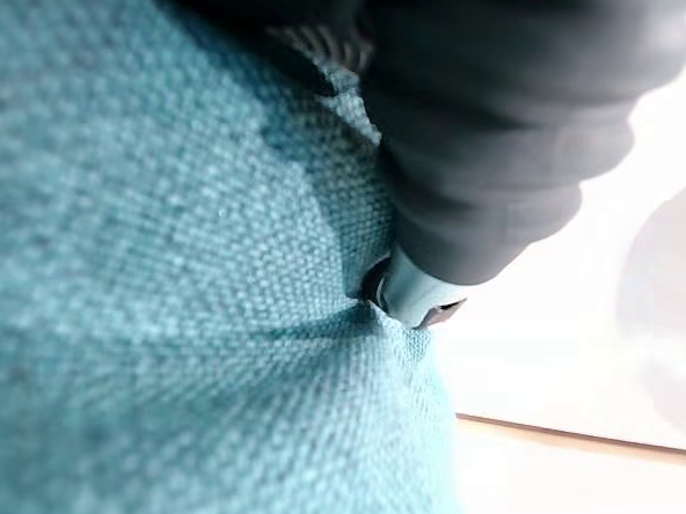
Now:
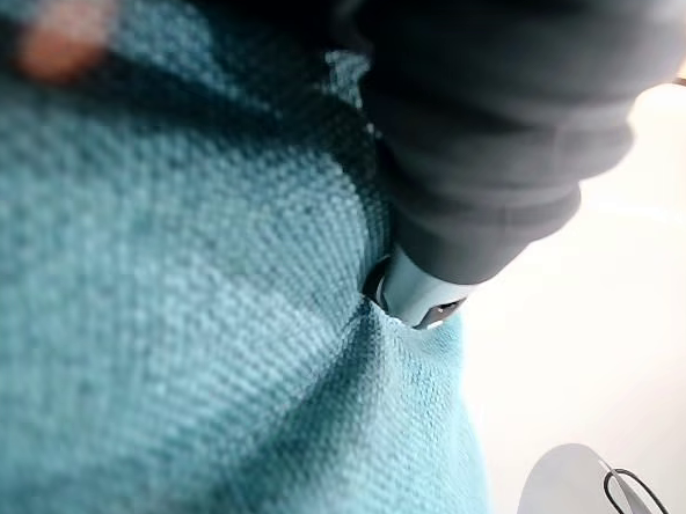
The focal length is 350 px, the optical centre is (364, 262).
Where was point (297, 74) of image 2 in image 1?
moved
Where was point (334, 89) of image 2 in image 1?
moved
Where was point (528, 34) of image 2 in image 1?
on the gripper
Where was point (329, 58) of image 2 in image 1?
moved
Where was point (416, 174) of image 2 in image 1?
on the gripper
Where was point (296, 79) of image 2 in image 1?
moved
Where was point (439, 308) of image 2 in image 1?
on the gripper
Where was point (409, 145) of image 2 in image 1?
on the gripper
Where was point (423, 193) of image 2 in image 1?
on the gripper
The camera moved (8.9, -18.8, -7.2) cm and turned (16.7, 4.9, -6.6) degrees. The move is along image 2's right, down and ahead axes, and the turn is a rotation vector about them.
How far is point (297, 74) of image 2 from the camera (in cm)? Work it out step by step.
Same point in image 1: it moved, so can't triangulate
Estimated depth ~ 6.7 cm
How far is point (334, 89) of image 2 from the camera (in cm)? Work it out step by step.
Same point in image 1: it moved, so can't triangulate
Estimated depth ~ 7.2 cm
